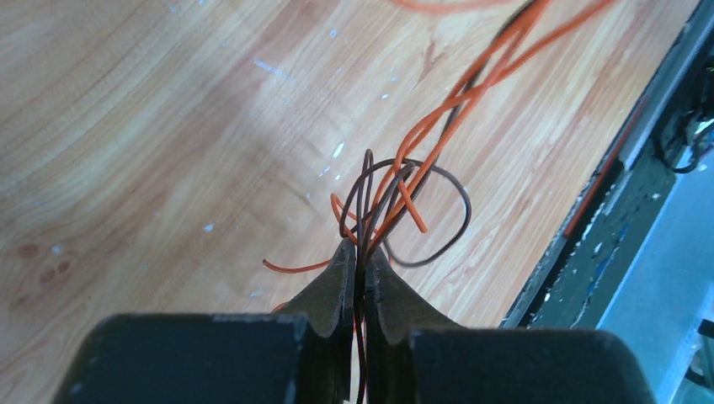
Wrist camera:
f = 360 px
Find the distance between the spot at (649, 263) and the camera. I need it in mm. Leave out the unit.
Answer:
442
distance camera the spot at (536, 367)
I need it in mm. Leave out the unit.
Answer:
32
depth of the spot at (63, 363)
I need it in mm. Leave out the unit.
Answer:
137
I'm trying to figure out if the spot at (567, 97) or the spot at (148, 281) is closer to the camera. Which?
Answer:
spot at (148, 281)
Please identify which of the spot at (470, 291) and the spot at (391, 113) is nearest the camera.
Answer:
spot at (391, 113)
